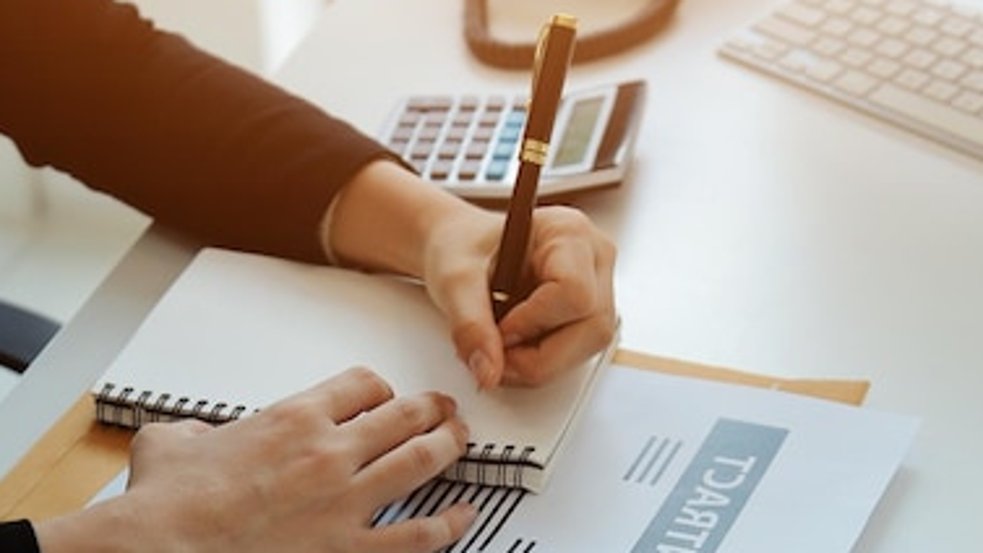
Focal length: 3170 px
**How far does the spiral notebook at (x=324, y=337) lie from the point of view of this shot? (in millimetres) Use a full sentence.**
The distance from the camera to the spiral notebook at (x=324, y=337) is 1419 millimetres.

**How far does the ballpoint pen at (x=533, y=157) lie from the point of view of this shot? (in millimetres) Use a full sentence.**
The distance from the camera to the ballpoint pen at (x=533, y=157) is 1363 millimetres.

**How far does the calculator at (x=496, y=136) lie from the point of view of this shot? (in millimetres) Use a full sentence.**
The distance from the camera to the calculator at (x=496, y=136) is 1564 millimetres.

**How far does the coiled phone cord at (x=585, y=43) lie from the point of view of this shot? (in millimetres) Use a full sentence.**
The distance from the camera to the coiled phone cord at (x=585, y=43) is 1672 millimetres.

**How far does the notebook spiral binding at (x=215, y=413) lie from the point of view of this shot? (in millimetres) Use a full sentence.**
The distance from the camera to the notebook spiral binding at (x=215, y=413) is 1362 millimetres.

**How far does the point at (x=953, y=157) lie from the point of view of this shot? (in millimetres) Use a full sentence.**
The distance from the camera to the point at (x=953, y=157) is 1565 millimetres.

